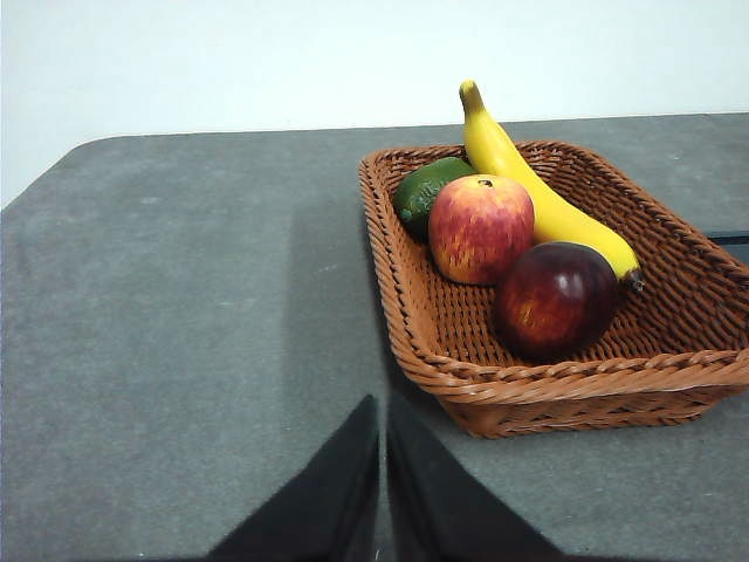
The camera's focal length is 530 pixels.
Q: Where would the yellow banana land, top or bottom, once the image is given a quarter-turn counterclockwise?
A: Top.
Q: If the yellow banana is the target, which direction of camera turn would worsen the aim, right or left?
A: Left.
